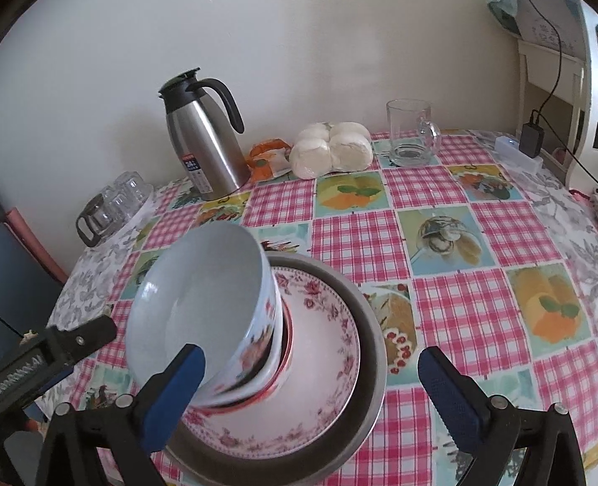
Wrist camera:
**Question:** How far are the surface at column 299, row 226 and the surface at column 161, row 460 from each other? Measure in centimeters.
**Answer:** Roughly 37.0 centimeters in a straight line.

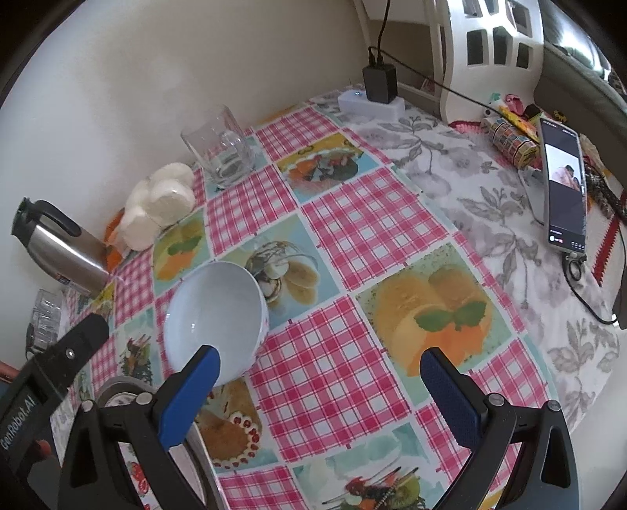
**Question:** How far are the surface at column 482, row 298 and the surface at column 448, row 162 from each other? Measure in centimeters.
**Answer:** Roughly 19.0 centimeters in a straight line.

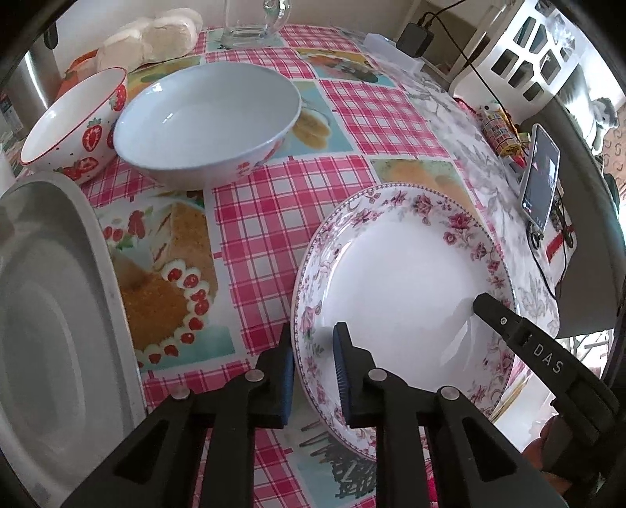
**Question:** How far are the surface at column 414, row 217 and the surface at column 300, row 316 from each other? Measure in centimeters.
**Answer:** Roughly 11.0 centimeters in a straight line.

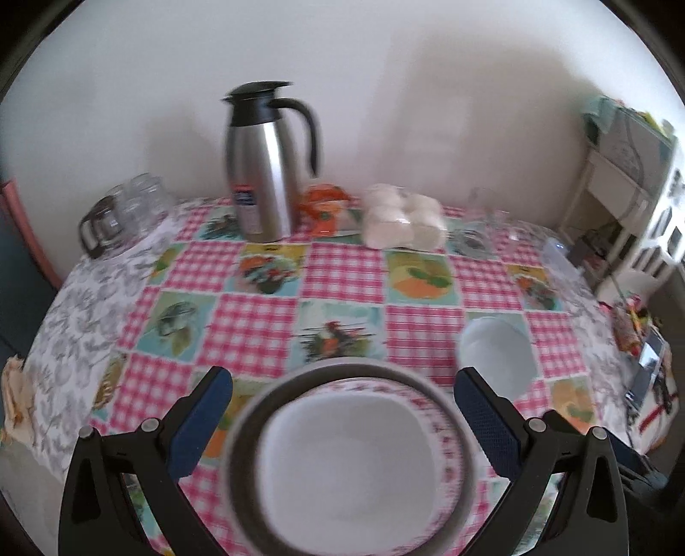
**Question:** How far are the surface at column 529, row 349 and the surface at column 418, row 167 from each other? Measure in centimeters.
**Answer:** Roughly 45.1 centimeters in a straight line.

